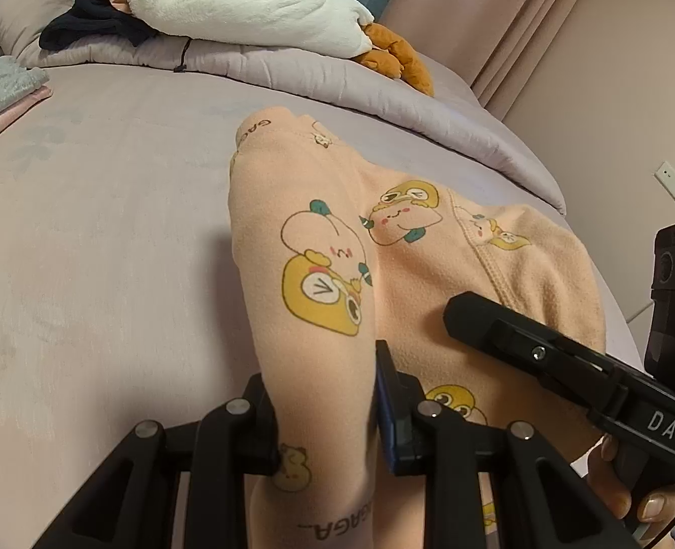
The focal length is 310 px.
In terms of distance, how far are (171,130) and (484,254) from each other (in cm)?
35.4

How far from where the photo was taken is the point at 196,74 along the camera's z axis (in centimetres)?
42.3

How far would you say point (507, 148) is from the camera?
630 mm

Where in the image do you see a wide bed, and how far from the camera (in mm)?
(85, 244), 176 mm

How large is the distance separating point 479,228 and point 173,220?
0.222 m

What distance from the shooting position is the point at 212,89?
402 mm

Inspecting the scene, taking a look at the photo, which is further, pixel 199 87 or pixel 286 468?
pixel 199 87

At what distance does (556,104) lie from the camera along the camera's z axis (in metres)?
1.122

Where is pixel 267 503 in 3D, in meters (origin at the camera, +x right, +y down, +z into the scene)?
(-0.020, 0.065, 0.069)

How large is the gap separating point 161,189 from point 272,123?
0.164 meters

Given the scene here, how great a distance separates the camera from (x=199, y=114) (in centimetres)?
34.3

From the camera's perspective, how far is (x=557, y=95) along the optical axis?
1.104 metres

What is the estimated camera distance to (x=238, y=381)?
0.562 ft

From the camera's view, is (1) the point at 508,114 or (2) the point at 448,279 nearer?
(2) the point at 448,279

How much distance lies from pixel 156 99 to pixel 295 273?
0.423 meters

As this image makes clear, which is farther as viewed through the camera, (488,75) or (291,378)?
(488,75)

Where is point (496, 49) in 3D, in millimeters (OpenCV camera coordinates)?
(772, -1094, 1057)

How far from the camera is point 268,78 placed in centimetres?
45.7
